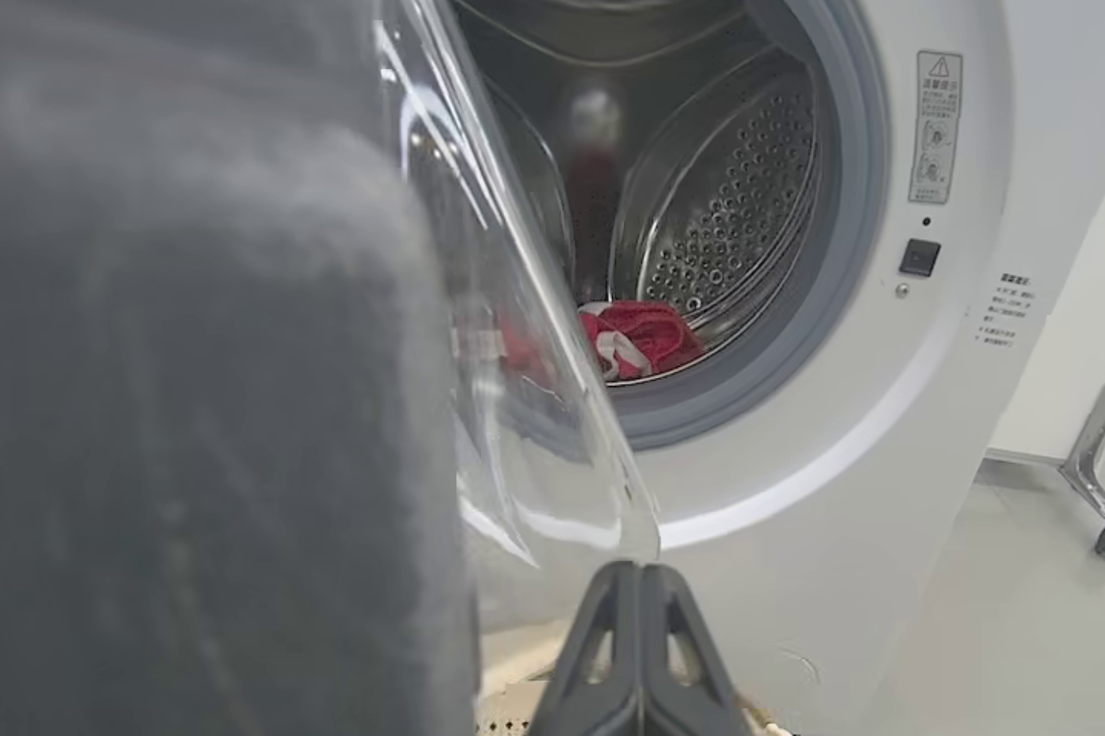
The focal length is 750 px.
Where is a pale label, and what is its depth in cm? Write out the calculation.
Position in the image: (939, 125)
Edges: (931, 203), (941, 51)
Apparent span = sqrt((941 - 931)**2 + (203 - 51)**2) = 152 px
Real span ~ 7.8 cm
Distance from the camera = focal length * real span / apparent span = 750 * 7.8 / 152 = 38.5 cm
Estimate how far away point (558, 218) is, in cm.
77.4
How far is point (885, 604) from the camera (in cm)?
58.6
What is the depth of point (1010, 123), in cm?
39.9
